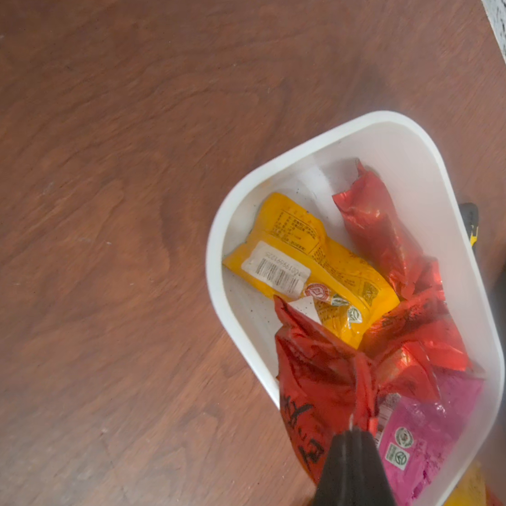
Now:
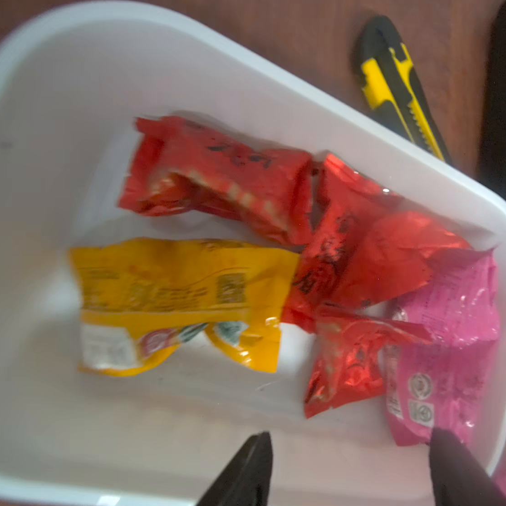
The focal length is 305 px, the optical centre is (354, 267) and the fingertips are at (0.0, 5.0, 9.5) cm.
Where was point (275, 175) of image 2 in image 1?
[410, 250]
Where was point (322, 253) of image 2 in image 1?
[408, 311]
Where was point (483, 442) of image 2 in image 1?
[429, 499]
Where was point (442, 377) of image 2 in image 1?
[419, 440]
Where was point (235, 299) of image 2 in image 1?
[368, 302]
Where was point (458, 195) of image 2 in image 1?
[482, 333]
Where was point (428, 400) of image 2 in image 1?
[407, 449]
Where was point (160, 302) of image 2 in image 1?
[328, 270]
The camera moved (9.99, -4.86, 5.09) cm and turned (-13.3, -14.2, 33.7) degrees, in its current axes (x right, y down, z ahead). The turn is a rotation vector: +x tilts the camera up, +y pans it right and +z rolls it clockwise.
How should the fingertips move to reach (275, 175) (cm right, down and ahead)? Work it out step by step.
In image 1: (410, 250)
Lens distortion: small
Without the rotation = (410, 250) rotated by (13.3, 14.2, -33.7) degrees = (451, 120)
Disparity in x = 451 - 275 = 176 px
Pixels from centre = 451 - 354 = 97 px
Depth = (focal length · move right - pixels from centre · move ahead) / disparity = (305 · 9.99 - 97 · 5.09) / 176 = (3046.95 - 493.73) / 176 = 2553.22 / 176 = 14.5 cm
Right of the camera ≈ -3.8 cm
Down from the camera ≈ -4.1 cm
Offset = (right, down, depth) - fingertips = (-3.8, -4.1, 14.5) - (0.0, 5.0, 9.5) = (-3.8, -9.1, 5.0) cm
If I closed now, would that point be between the fingertips? no
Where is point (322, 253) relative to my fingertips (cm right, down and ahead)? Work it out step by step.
In image 1: (408, 311)
Lens distortion: small
Without the rotation = (408, 311) rotated by (13.3, 14.2, -33.7) degrees = (484, 180)
Disparity in x = 484 - 322 = 162 px
Pixels from centre = 484 - 354 = 130 px
Depth = (focal length · move right - pixels from centre · move ahead) / disparity = (305 · 9.99 - 130 · 5.09) / 162 = (3046.95 - 661.7) / 162 = 2385.25 / 162 = 14.7 cm
Right of the camera = (x - centre x) · depth / focal length = (322 - 354) · 14.7 / 305 = -1.5 cm
Down from the camera = (y - centre y) · depth / focal length = (253 - 267) · 14.7 / 305 = -0.7 cm
Offset = (right, down, depth) - fingertips = (-1.5, -0.7, 14.7) - (0.0, 5.0, 9.5) = (-1.5, -5.7, 5.2) cm
If I closed now, would that point be between the fingertips? no
